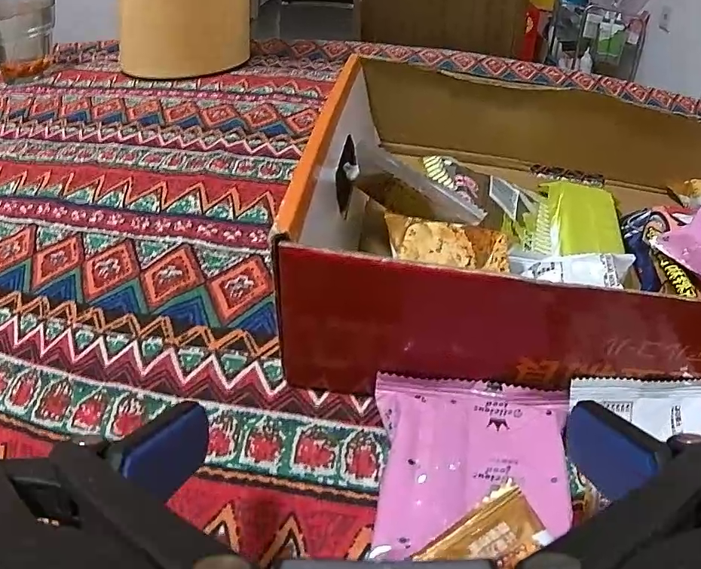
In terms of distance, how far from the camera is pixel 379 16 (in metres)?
1.04

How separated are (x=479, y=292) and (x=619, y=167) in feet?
0.88

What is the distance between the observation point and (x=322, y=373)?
0.708ft

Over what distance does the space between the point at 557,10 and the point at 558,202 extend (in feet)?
6.89

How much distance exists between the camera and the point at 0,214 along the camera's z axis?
0.31 m

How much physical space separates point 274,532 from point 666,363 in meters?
0.16

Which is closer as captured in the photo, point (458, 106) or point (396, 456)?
point (396, 456)

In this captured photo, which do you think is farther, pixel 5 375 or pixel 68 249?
pixel 68 249

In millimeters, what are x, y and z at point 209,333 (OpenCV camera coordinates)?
(-63, 22, 245)

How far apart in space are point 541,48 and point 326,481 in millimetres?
2015

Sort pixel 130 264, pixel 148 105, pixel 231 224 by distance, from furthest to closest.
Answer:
pixel 148 105
pixel 231 224
pixel 130 264

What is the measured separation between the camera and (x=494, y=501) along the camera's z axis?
0.15m

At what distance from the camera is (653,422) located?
19.5cm

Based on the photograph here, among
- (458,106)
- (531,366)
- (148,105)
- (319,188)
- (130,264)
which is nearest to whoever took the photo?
(531,366)

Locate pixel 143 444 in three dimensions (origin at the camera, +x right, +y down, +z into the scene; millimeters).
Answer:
(-44, 34, 112)

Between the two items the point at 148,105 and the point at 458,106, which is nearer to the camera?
the point at 458,106

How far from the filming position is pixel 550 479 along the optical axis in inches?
6.77

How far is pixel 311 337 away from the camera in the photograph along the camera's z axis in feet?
0.67

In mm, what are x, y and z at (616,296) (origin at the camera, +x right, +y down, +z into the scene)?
(88, 4, 171)

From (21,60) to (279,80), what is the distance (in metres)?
0.29

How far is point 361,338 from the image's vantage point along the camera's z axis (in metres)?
0.20

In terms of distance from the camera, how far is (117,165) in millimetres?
364

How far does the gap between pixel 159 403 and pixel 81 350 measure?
0.05 m
